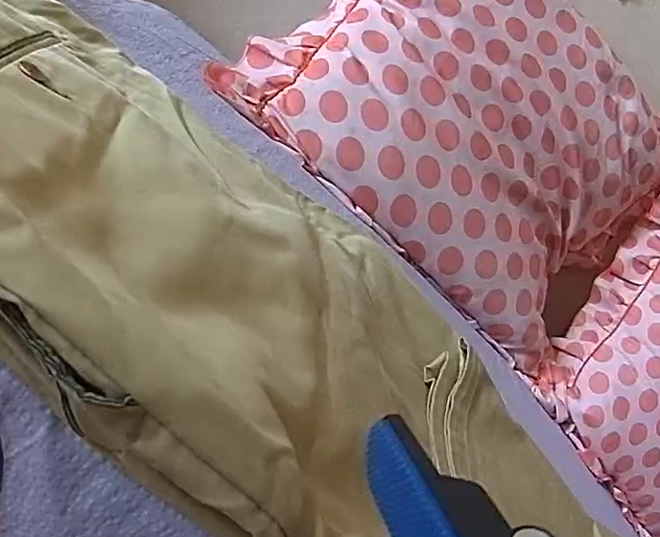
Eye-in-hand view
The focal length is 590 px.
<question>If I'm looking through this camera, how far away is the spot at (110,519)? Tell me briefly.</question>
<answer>13.8 centimeters from the camera.</answer>
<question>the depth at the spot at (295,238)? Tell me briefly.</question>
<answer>26.2 centimeters or so.</answer>
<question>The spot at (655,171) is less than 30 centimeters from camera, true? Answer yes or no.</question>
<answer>No.</answer>
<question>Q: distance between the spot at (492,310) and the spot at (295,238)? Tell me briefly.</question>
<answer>Roughly 40.6 centimeters in a straight line.</answer>
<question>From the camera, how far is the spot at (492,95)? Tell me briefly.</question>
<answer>The camera is 59.9 centimeters from the spot at (492,95).</answer>
